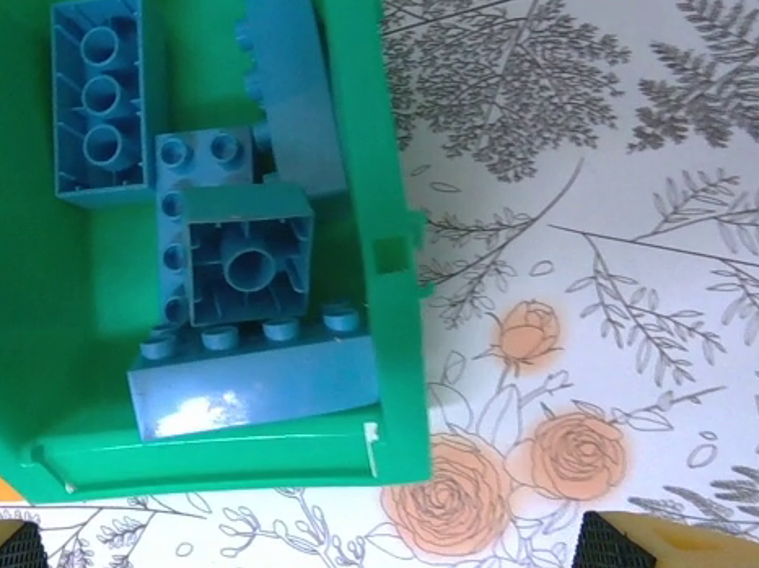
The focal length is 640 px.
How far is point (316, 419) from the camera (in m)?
0.164
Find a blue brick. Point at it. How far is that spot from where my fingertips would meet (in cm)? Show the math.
Where the fingertips would meet: at (310, 546), depth ≈ 9.3 cm
Blue brick: at (108, 36), depth ≈ 20.2 cm
Ahead = object depth - fingertip depth = 20.2 - 9.3 = 10.9 cm
Right of the fingertips ≈ -6.3 cm
Down from the fingertips ≈ -12.1 cm
Straight-line distance = √(ahead² + right² + down²) = √(10.9² + (-6.3)² + (-12.1)²) = 17.5 cm
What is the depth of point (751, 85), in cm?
18.4
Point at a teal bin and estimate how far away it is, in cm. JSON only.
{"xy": [25, 292], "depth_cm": 18.1}
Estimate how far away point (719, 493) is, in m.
0.182
